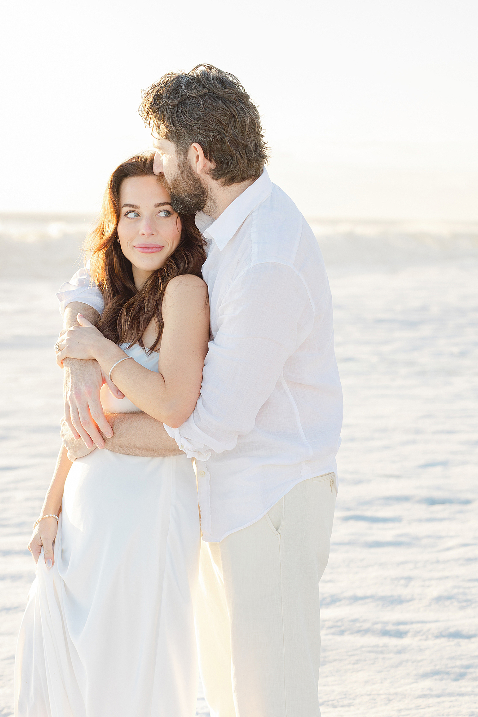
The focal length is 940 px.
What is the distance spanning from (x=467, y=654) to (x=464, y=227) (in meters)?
32.9

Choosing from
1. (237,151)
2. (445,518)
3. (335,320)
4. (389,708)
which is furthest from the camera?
(335,320)

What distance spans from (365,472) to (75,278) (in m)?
3.92

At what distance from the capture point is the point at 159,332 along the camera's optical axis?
2.59 m

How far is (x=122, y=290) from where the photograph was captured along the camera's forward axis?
2771mm

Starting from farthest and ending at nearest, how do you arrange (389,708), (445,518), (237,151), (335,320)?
1. (335,320)
2. (445,518)
3. (389,708)
4. (237,151)

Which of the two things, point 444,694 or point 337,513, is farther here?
point 337,513

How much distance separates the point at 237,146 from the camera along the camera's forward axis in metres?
2.35

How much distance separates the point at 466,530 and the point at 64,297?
335cm

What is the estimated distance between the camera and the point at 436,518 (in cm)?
557

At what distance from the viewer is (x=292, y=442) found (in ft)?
7.96

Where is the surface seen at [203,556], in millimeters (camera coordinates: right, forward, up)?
(-101, 2657, -562)

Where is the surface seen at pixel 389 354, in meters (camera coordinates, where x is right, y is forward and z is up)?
(1.75, 11.03, 0.05)

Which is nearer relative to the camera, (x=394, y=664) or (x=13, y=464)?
(x=394, y=664)

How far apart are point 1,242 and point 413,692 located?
19575 mm

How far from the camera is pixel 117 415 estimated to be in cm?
258

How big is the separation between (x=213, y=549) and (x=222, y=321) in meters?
0.64

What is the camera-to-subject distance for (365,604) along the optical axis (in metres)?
4.46

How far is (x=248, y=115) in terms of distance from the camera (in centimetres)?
236

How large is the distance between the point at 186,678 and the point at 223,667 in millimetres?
214

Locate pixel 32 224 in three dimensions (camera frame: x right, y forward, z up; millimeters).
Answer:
(-6894, 31614, 4460)

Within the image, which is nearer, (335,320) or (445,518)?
(445,518)

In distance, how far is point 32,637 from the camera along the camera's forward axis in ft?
8.33
